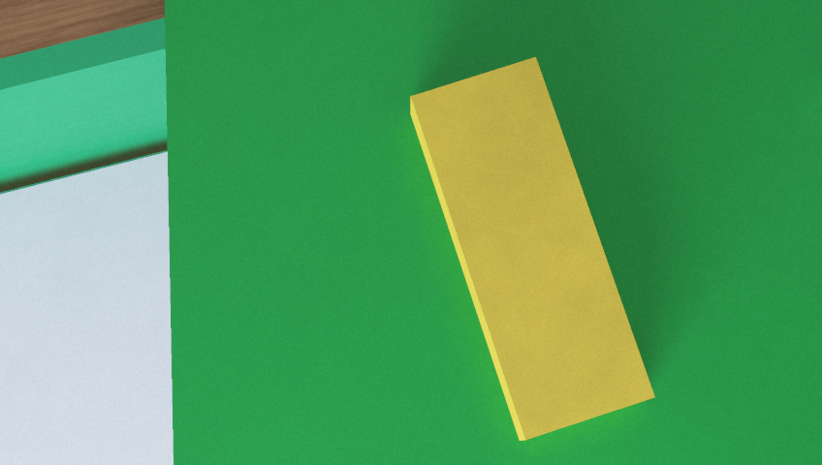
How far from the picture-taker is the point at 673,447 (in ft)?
1.860

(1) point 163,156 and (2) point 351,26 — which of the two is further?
(1) point 163,156

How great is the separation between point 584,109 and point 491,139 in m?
0.054

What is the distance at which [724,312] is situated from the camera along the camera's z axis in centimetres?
57.6

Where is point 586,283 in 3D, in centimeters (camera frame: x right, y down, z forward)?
(6.9, 2.0, 54.8)

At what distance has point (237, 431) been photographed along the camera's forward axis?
1.861 feet

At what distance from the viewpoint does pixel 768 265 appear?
579 mm

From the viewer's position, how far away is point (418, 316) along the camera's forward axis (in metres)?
0.575

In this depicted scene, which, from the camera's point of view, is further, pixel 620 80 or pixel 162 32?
pixel 162 32

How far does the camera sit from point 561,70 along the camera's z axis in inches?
23.29

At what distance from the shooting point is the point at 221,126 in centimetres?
58.7

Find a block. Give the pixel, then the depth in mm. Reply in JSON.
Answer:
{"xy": [529, 249], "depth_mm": 550}

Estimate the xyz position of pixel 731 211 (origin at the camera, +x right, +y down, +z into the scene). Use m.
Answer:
(0.134, -0.009, 0.582)

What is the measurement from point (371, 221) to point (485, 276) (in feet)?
0.198

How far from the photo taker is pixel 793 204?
58.3 centimetres

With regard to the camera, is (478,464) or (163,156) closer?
(478,464)

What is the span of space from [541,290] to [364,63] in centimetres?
12.6

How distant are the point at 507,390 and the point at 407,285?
6.3 cm
